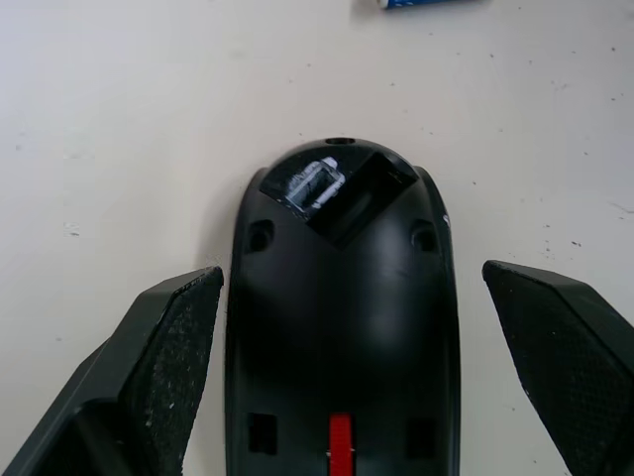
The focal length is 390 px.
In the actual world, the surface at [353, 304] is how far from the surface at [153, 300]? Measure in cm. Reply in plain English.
Measured in 3D, the distance from the surface at [353, 304] to the surface at [153, 300] is 4.4 cm.
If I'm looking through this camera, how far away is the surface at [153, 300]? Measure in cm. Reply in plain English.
Along the camera's viewing axis, the surface at [153, 300] is 7.1 cm out.
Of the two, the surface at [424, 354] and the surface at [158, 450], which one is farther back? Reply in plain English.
Comparing the surface at [424, 354] with the surface at [158, 450], the object at greater depth is the surface at [424, 354].
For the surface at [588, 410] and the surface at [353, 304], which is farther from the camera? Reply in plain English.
Given the surface at [588, 410] and the surface at [353, 304], the farther one from the lens is the surface at [353, 304].
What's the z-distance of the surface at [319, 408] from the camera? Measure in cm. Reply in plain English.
The estimated depth of the surface at [319, 408] from the camera is 8.4 cm.
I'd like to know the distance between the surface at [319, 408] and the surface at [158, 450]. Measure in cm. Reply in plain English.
The estimated distance from the surface at [158, 450] to the surface at [319, 408] is 3.4 cm.
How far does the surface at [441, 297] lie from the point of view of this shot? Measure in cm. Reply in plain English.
The camera is separated from the surface at [441, 297] by 9.3 cm.
